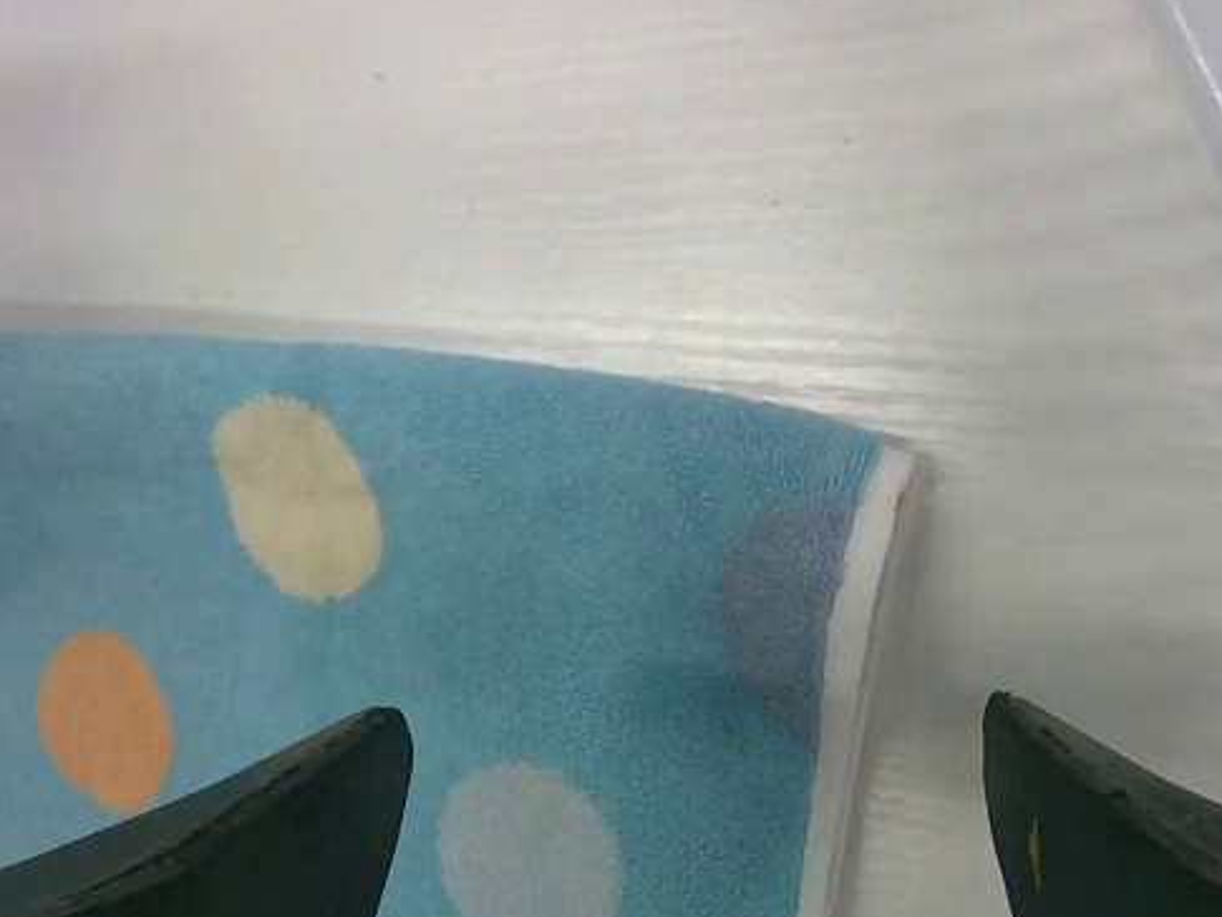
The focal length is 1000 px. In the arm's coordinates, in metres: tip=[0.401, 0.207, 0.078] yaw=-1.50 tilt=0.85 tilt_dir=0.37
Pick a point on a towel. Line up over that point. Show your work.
Towel: at (200, 547)
Going straight down, the gripper lands at: (769, 686)
Offset right in the image ≈ -0.142 m
Offset up in the image ≈ 0.027 m
Image right, in the arm's axes = (cos(yaw), sin(yaw)) = (cos(-1.50), sin(-1.50)) = (0.071, -0.997)
Image up, in the arm's axes = (-sin(yaw), cos(yaw)) = (0.997, 0.071)
Move = offset right × image right + offset up × image up = -0.142 × (0.071, -0.997) + 0.027 × (0.997, 0.071) = (0.017, 0.143) m
New position = tip + move = (0.401, 0.207) + (0.017, 0.143) = (0.418, 0.350) m
Length of the move = √(0.017² + 0.143²) = 0.144 m
Already lined up (within 0.02 m)? 0.144 ≥ 0.02, so no
